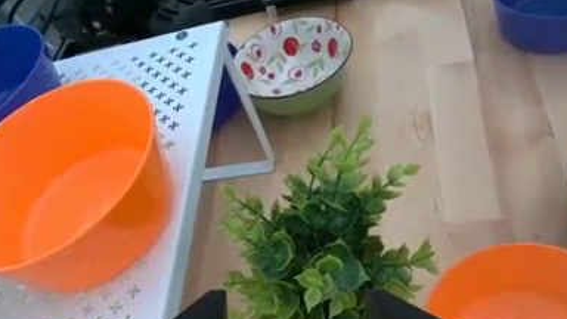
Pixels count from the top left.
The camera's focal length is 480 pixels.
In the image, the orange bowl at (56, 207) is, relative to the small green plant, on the left.
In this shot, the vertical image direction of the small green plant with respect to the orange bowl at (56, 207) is down.
